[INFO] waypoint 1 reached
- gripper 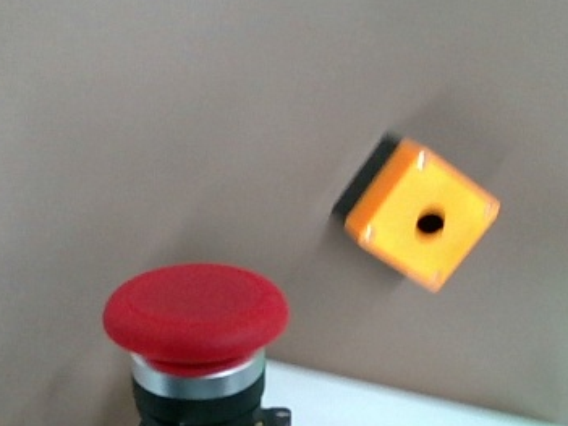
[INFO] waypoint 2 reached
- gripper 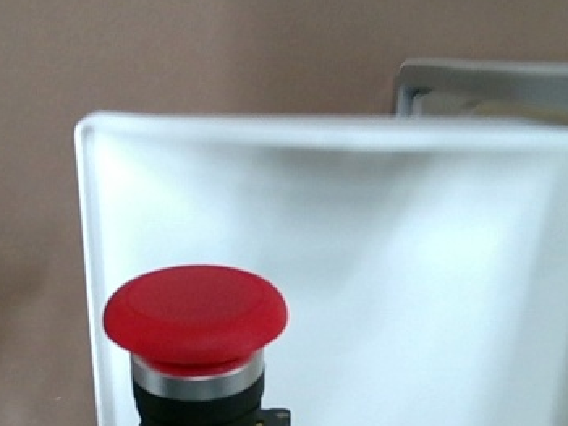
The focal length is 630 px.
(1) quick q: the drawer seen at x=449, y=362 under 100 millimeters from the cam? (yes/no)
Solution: No.
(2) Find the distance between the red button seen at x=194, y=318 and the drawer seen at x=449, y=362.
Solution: In the real scene, the red button seen at x=194, y=318 and the drawer seen at x=449, y=362 are separated by 172 millimeters, point to point.
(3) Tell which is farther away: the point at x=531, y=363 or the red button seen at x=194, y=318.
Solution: Of the point at x=531, y=363 and the red button seen at x=194, y=318, the one with the larger depth is the point at x=531, y=363.
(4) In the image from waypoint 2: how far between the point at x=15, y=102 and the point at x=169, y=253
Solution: The direct distance between the point at x=15, y=102 and the point at x=169, y=253 works out to 185 millimeters.
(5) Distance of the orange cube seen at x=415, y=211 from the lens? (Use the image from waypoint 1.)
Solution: From where the picture was taken, the orange cube seen at x=415, y=211 is about 432 millimeters away.
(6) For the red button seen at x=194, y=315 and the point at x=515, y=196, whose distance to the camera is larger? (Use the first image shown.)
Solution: Seen from the camera, of the red button seen at x=194, y=315 and the point at x=515, y=196 the further one is the point at x=515, y=196.
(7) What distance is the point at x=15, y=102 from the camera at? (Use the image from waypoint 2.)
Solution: The z-distance from the camera to the point at x=15, y=102 is 346 millimeters.
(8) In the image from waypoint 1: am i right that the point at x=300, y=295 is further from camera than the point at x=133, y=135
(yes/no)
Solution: Yes.
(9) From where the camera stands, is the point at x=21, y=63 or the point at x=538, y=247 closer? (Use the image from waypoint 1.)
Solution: Comparing how far the point at x=21, y=63 and the point at x=538, y=247 are from the camera, the nearer is the point at x=21, y=63.
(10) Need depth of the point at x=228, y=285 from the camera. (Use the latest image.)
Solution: Measured from the camera, the point at x=228, y=285 is 149 millimeters away.
